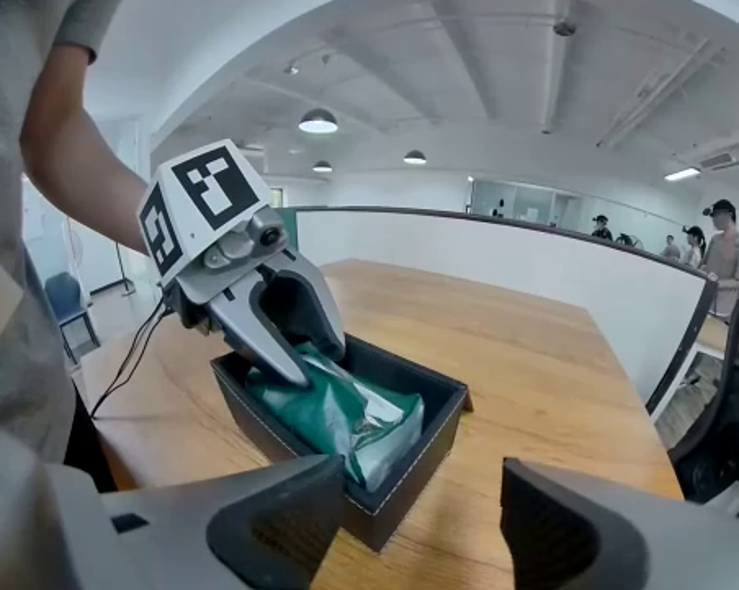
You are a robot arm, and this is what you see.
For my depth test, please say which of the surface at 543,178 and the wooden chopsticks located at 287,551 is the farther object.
I can't spot any wooden chopsticks.
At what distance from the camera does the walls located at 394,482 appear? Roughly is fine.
4in
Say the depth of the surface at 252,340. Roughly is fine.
7in
